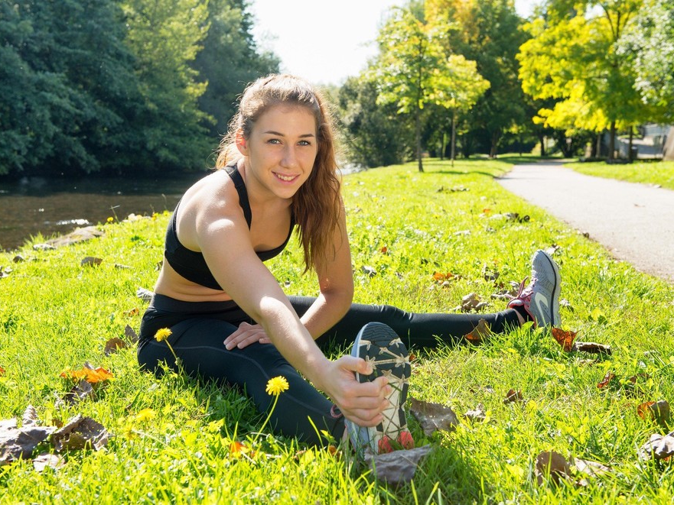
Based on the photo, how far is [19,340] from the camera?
10.9 ft

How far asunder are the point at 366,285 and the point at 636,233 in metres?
3.95

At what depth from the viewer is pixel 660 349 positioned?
2.95 meters

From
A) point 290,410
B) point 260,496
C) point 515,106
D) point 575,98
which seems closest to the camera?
point 260,496

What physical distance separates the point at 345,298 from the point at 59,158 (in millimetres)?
25213

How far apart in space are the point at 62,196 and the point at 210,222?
51.6 ft

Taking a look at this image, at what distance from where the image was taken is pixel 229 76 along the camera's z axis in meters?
39.5

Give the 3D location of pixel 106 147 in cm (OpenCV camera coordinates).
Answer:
(-1063, -487, 2780)

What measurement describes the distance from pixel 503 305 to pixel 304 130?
2.01 meters

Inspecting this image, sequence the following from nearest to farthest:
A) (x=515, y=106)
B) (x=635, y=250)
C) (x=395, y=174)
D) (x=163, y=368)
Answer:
(x=163, y=368) → (x=635, y=250) → (x=395, y=174) → (x=515, y=106)

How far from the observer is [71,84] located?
25.5m

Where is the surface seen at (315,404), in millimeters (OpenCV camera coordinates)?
(-78, 554, 2201)

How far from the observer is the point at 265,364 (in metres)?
2.43

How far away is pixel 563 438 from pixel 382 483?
2.32 feet

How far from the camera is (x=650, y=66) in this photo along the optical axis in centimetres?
1778

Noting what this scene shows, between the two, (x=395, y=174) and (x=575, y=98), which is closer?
(x=395, y=174)

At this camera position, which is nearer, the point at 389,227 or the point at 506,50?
the point at 389,227

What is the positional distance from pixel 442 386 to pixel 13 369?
203cm

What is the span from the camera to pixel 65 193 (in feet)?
56.8

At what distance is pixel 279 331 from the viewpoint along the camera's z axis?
2034mm

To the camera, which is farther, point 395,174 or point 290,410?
point 395,174

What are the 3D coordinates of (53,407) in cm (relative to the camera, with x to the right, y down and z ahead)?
(-114, 63, 242)

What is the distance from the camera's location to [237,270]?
2210 mm
